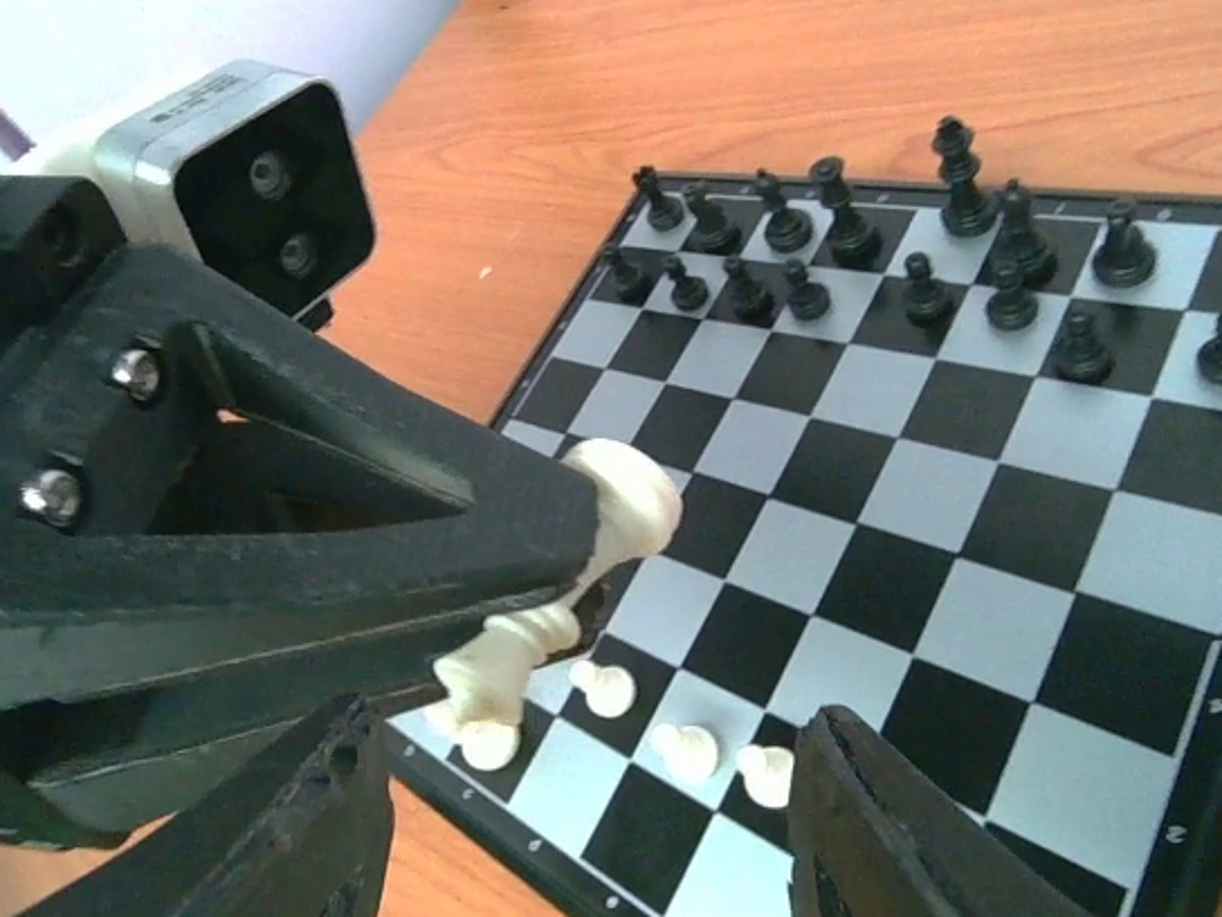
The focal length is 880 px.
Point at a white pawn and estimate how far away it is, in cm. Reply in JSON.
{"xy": [688, 751], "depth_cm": 25.6}
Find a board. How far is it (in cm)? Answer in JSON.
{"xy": [942, 538], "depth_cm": 25.7}
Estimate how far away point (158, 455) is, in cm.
11.8
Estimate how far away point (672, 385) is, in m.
0.340
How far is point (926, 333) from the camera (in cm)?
29.7
